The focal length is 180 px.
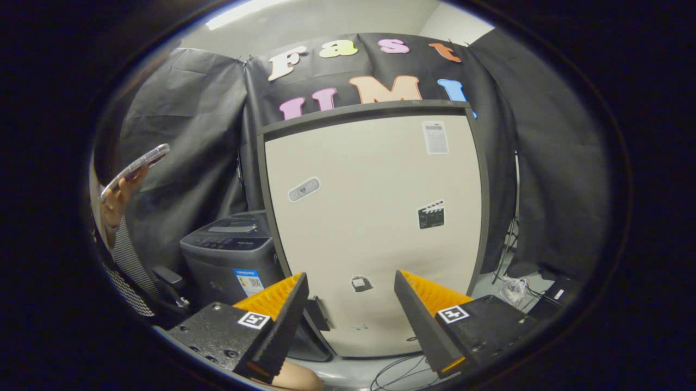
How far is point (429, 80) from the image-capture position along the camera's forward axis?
0.623 meters

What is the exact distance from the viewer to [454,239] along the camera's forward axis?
24.0 cm

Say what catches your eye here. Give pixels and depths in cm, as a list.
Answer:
- pale cabinet (375, 217): 24.9 cm
- washer (228, 255): 30.2 cm

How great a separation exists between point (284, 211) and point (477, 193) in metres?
0.306

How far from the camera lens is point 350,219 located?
253 mm

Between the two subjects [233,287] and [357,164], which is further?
[233,287]

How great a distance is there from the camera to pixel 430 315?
0.072m

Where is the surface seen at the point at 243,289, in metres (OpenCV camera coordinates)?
(-0.255, 0.234, 0.314)

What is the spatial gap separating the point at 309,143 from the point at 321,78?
0.752 m

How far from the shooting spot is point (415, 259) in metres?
0.250

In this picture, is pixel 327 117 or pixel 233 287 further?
pixel 233 287

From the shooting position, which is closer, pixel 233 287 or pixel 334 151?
pixel 334 151

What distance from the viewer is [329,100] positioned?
2.247ft

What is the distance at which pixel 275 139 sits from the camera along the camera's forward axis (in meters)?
0.249

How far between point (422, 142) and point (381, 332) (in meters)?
0.426

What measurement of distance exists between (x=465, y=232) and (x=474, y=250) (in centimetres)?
4.7

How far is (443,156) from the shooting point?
0.747 ft

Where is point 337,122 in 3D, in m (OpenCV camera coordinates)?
(-0.021, -0.135, 0.236)
